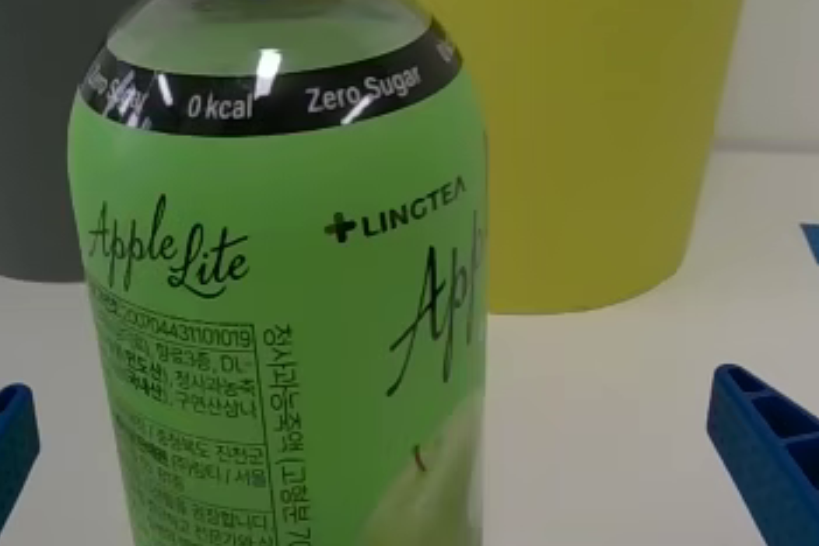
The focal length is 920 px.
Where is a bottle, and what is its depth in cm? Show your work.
Position in the image: (285, 416)
Endpoints: (92, 306), (486, 306)
Apparent size = 486 − 92 = 394 px
Physical size ≈ 5.7 cm
Distance from the camera = focal length × physical size / apparent size = 920 × 5.7 / 394 = 13.3 cm
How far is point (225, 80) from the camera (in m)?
0.111
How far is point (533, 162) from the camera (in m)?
0.335
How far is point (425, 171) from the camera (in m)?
0.117
